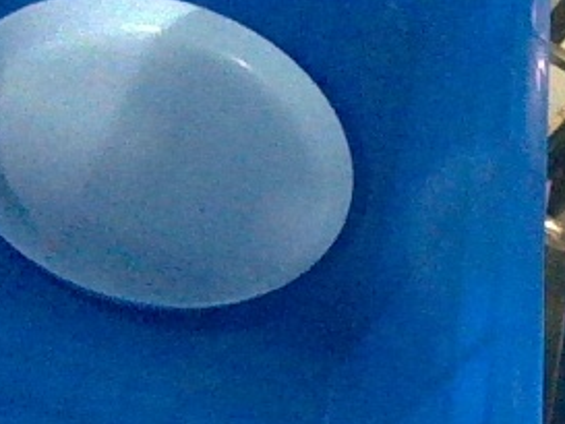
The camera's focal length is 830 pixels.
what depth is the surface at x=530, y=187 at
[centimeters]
26.9

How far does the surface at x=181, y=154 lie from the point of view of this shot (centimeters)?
43.5

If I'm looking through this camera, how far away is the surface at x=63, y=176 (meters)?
0.406

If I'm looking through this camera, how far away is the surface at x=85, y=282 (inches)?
14.4

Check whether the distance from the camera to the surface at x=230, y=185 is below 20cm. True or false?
False.

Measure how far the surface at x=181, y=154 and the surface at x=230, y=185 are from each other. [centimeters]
2.9

